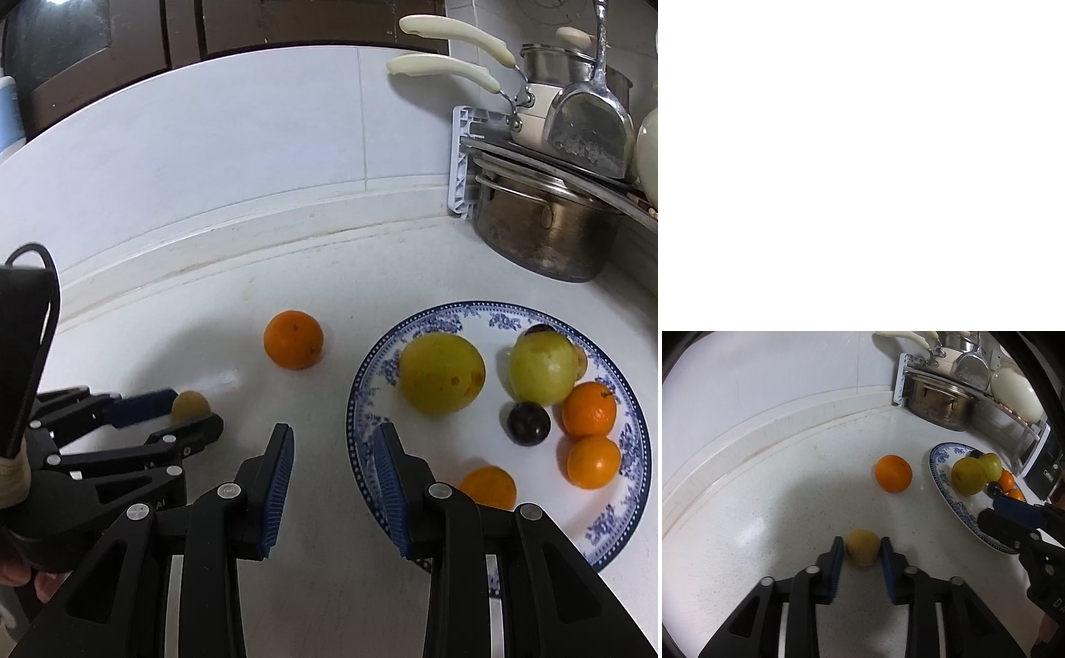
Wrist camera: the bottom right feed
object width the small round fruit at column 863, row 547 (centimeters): 2.4
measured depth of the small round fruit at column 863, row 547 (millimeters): 102
